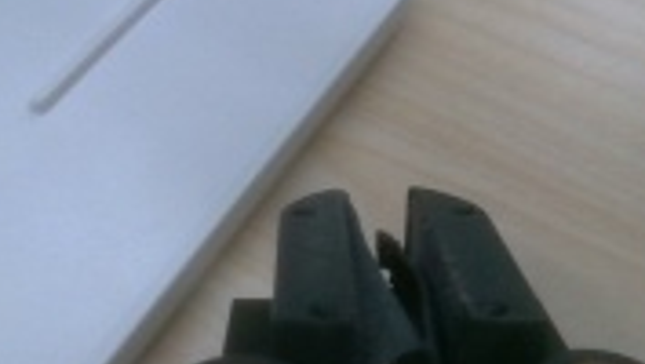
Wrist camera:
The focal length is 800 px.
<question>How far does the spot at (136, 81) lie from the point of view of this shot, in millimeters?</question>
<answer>144mm</answer>
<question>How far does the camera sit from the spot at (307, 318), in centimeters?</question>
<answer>7.3cm</answer>
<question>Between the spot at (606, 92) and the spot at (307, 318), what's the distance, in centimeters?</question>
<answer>11.2cm</answer>
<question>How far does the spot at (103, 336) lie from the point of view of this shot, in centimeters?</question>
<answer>11.8cm</answer>
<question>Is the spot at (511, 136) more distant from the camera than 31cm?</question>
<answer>no</answer>
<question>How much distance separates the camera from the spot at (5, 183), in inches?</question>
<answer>5.2in</answer>
